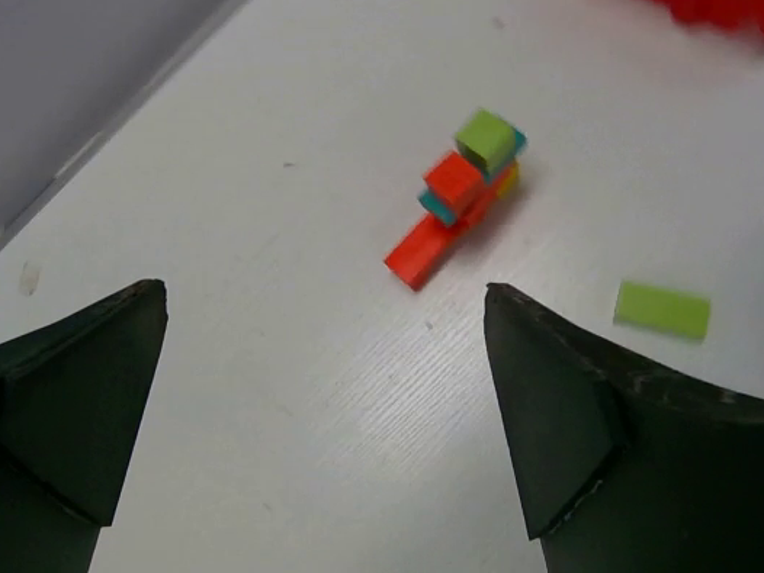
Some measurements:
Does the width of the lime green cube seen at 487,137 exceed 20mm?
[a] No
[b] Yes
[b] Yes
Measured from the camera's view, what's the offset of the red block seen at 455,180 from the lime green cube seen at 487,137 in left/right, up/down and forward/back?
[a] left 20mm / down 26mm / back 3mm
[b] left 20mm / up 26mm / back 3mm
[a] left 20mm / down 26mm / back 3mm
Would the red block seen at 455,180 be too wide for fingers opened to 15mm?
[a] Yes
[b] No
[a] Yes
